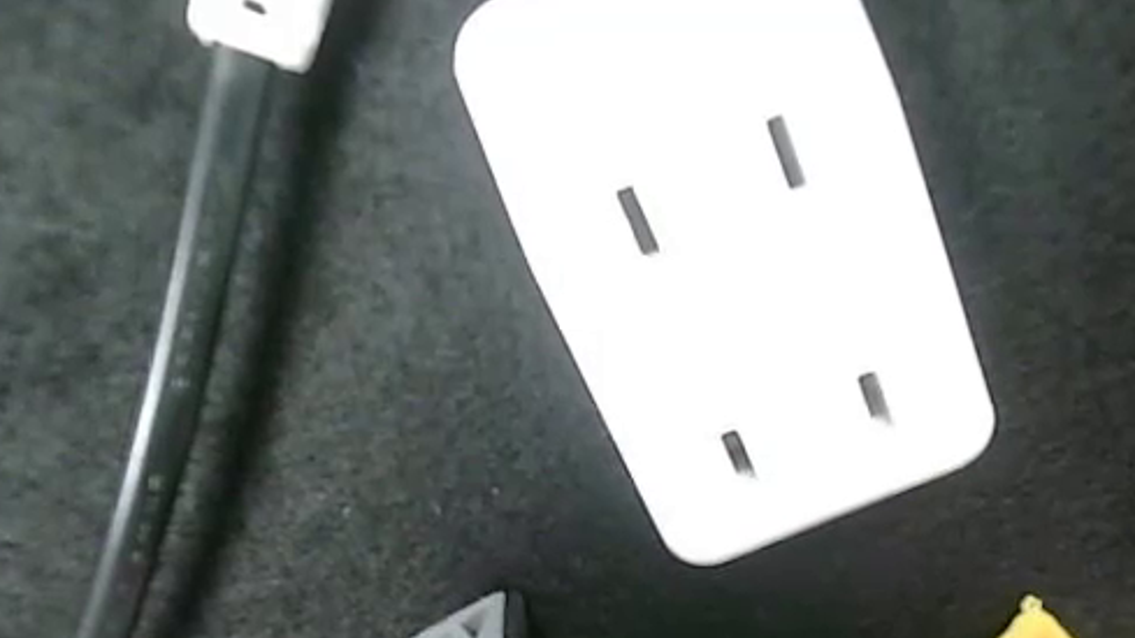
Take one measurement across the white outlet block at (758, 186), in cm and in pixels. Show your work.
True size ≈ 3.0 cm
Edge pixels: (534, 275), (908, 128)
Size in the image = √((908 − 534)² + (275 − 128)²) = 402 px
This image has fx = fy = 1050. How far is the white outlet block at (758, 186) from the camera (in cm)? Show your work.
Depth = focal length × true size ÷ size in the image = 1050 × 3.0 ÷ 402 = 7.8 cm
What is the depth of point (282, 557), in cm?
11.3
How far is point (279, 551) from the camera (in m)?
0.112
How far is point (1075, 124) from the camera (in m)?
0.097
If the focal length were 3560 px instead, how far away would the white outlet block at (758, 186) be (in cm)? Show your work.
Depth = focal length × true size ÷ size in the image = 3560 × 3.0 ÷ 402 = 26.6 cm
